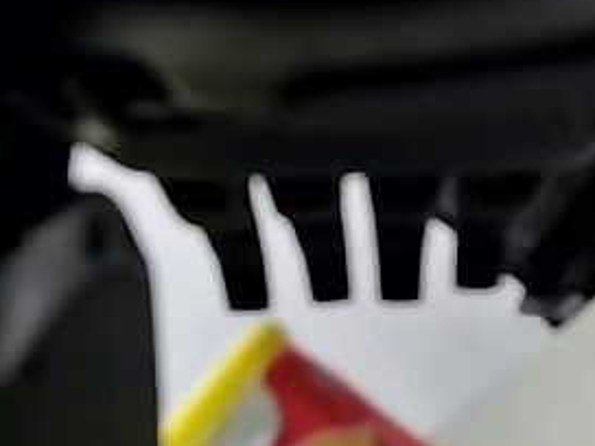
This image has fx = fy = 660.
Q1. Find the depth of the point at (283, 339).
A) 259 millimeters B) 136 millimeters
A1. B)

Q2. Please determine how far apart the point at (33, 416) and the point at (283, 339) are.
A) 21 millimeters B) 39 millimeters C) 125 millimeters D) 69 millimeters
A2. D)

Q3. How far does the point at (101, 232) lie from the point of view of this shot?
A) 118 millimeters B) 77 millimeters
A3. B)

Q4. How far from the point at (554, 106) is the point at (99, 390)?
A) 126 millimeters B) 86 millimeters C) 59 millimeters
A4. C)

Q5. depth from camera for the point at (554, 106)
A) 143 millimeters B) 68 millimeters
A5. B)

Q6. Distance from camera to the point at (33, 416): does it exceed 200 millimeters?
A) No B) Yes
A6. A)

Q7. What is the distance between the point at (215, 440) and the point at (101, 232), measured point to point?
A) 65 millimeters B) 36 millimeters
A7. A)

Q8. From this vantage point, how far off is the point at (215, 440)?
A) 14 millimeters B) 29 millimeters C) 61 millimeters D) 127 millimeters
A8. D)

